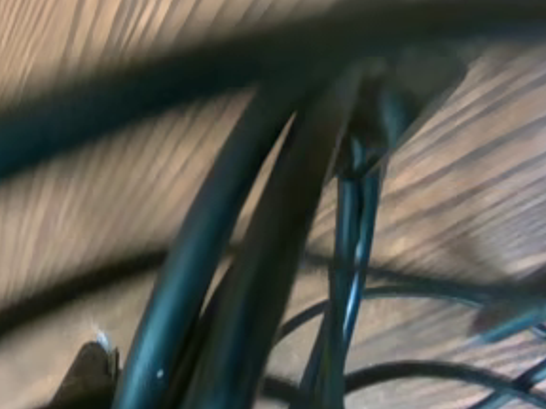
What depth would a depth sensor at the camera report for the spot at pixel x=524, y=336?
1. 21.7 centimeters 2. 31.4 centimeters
1.
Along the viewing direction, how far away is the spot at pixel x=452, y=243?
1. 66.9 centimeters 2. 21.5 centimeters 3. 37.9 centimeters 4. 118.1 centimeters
2.
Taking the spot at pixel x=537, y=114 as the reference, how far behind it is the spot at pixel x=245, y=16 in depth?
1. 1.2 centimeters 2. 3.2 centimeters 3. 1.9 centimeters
2.
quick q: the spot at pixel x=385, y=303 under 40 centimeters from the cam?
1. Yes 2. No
1.
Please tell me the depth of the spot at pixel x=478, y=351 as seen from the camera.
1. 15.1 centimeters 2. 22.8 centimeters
2.
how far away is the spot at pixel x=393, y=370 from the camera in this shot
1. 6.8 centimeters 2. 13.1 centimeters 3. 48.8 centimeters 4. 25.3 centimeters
4.
